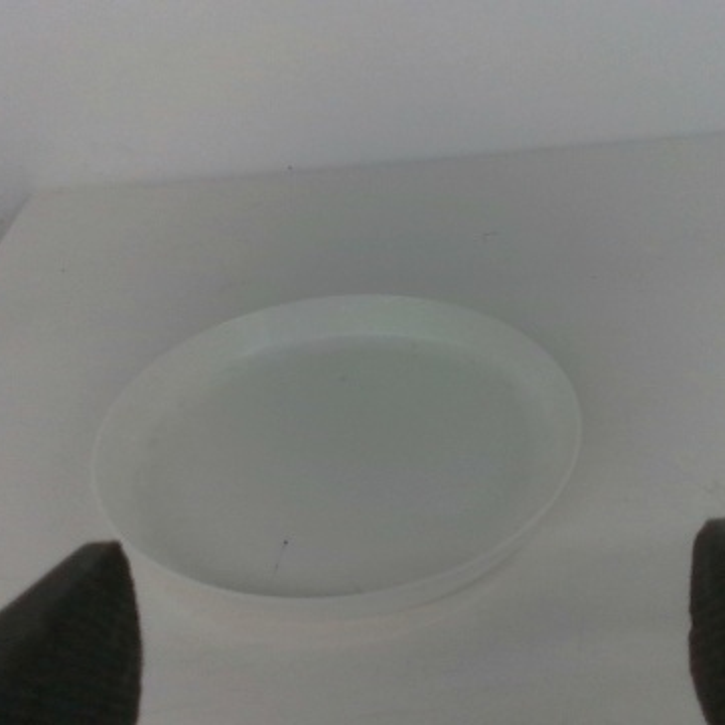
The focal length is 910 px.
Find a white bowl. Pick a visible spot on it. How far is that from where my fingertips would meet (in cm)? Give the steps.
Where the fingertips would meet: pixel (431, 586), depth ≈ 11.9 cm
White bowl: pixel (335, 452), depth ≈ 36.4 cm
Ahead = object depth − fingertip depth = 36.4 − 11.9 = 24.5 cm
Right of the fingertips ≈ -3.1 cm
Down from the fingertips ≈ 0.5 cm
Straight-line distance = √(ahead² + right² + down²) = √(24.5² + (-3.1)² + 0.5²) = 24.7 cm
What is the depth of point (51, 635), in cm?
9.1
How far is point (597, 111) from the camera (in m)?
0.615
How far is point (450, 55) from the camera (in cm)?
58.8
